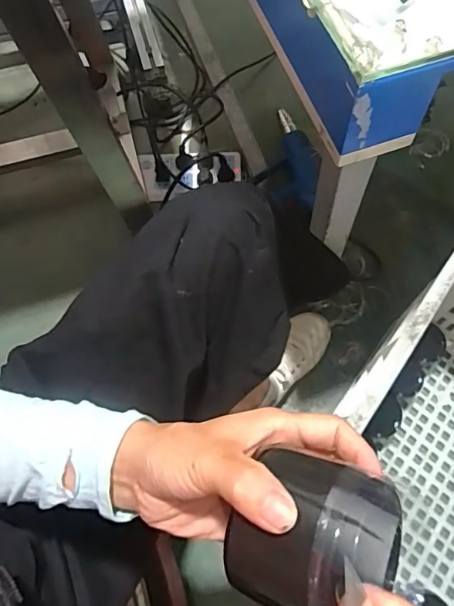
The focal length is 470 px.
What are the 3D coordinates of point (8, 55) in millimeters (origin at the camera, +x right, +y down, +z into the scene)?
(-488, -563, 1028)

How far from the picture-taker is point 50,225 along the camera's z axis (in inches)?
38.34

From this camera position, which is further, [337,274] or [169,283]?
[337,274]

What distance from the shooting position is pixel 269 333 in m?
0.52

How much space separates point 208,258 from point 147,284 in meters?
0.06

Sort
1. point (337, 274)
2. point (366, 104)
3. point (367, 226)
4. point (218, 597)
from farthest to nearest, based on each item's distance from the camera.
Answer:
point (367, 226) → point (218, 597) → point (337, 274) → point (366, 104)

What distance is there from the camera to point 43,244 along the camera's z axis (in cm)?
98.0

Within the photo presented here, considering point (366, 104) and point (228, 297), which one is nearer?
point (366, 104)

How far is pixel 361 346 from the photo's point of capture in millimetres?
802

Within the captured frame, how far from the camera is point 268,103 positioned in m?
1.02

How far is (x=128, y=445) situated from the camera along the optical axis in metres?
0.28

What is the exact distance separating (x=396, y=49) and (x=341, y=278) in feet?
1.16

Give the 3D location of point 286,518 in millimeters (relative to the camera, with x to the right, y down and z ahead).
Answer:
(27, 89, 217)

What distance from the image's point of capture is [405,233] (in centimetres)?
90.4

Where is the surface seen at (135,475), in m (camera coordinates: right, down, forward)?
(-0.047, 0.089, 0.280)

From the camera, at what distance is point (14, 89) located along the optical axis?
1015mm

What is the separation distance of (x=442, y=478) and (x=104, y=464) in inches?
24.88

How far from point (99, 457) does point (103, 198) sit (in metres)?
0.75

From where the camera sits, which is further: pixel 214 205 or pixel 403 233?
pixel 403 233

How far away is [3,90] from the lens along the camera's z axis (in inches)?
40.20

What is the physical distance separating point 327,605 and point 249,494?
0.172 ft

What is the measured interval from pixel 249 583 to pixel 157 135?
34.07 inches

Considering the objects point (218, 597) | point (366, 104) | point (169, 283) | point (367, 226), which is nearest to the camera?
point (366, 104)
